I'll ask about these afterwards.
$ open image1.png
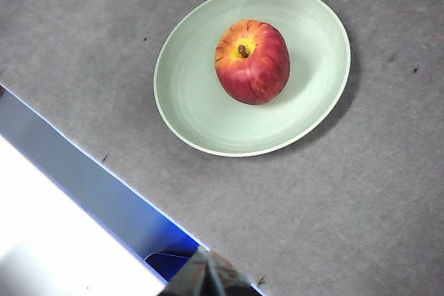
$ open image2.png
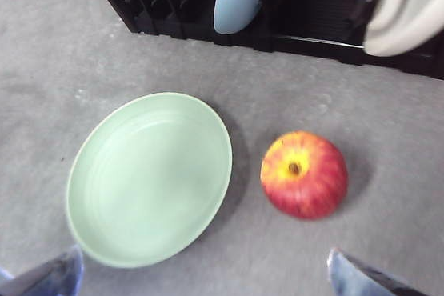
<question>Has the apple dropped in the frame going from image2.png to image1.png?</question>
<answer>No.</answer>
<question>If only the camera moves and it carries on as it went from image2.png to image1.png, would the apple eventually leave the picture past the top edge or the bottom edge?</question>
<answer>The top edge.</answer>
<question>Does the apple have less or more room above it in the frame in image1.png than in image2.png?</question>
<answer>Less.</answer>
